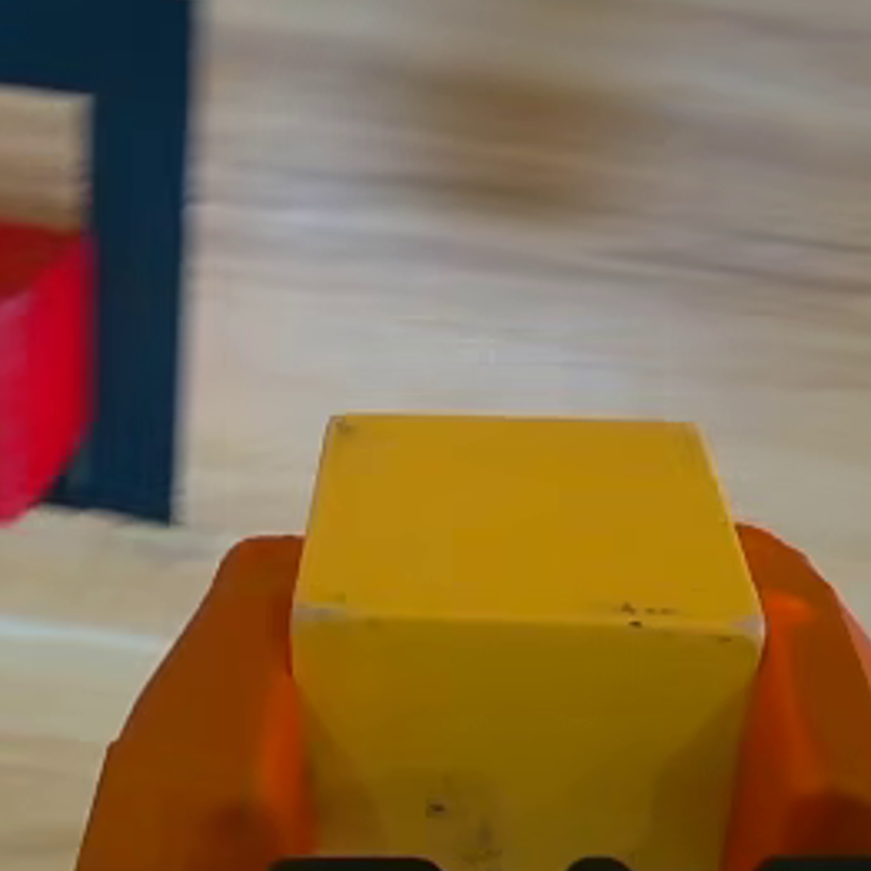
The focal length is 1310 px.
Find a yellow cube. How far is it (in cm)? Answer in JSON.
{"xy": [530, 616], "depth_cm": 11.4}
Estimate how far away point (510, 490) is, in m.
0.13
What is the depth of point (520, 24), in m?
0.22
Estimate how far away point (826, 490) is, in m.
0.25
